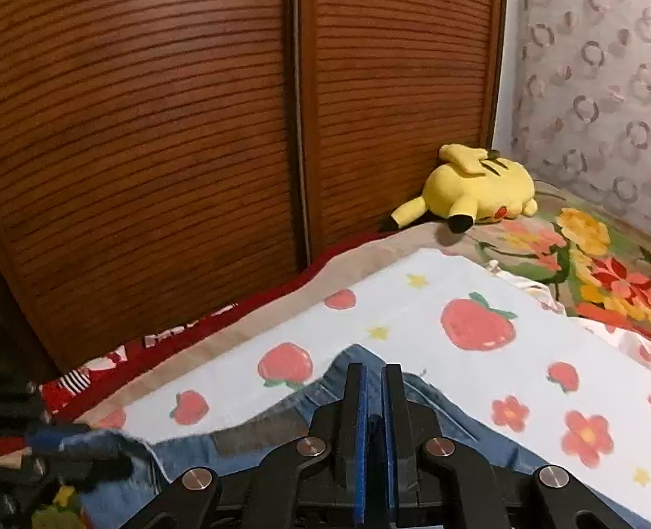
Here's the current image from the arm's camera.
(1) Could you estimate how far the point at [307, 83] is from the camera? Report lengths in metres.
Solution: 0.71 metres
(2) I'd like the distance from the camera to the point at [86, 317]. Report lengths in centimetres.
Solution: 67 centimetres
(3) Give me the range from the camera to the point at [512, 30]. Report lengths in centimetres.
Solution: 151 centimetres
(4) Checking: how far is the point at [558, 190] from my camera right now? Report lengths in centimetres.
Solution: 106 centimetres
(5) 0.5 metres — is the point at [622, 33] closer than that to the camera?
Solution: no
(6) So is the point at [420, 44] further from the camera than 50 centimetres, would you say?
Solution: yes
